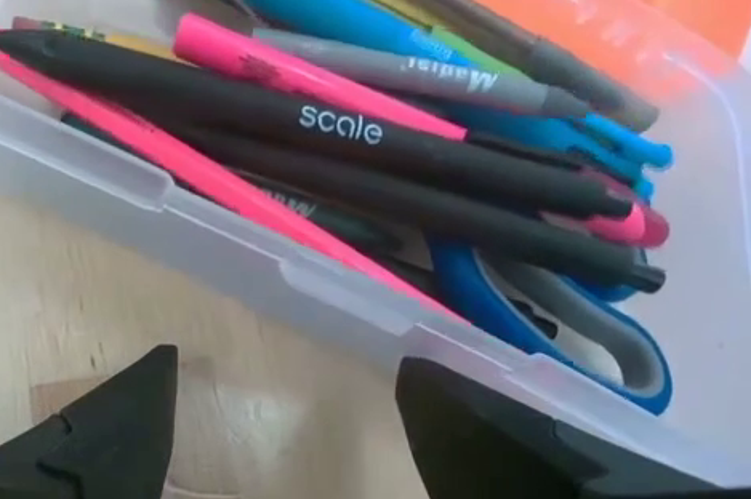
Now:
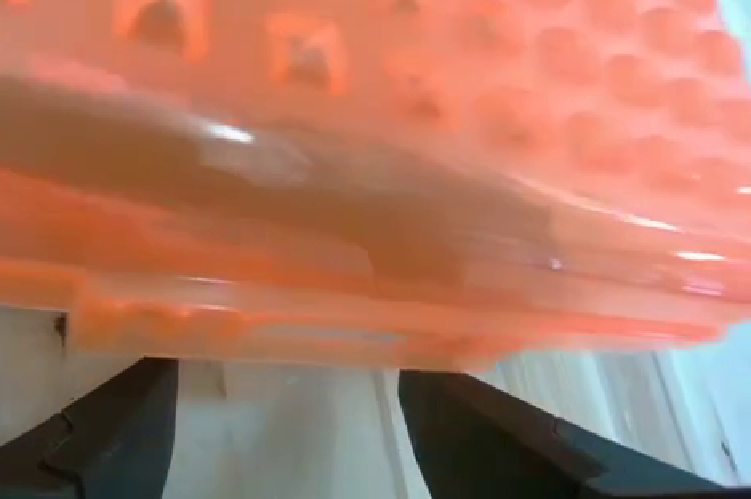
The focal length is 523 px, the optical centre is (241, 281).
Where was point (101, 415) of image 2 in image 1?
on the gripper
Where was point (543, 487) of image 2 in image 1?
on the gripper
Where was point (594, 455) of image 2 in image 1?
on the gripper
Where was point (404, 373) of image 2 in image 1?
on the gripper
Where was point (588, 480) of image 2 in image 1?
on the gripper
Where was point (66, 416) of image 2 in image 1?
on the gripper
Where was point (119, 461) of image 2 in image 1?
on the gripper
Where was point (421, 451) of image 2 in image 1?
on the gripper
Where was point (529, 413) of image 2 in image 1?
on the gripper
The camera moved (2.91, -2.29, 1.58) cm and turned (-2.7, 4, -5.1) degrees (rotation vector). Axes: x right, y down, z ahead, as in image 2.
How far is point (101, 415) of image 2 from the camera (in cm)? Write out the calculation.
In image 1: it moves with the camera, so can't triangulate
Depth ≈ 7.5 cm
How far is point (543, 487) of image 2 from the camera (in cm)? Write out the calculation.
In image 1: it moves with the camera, so can't triangulate
Depth ≈ 6.4 cm
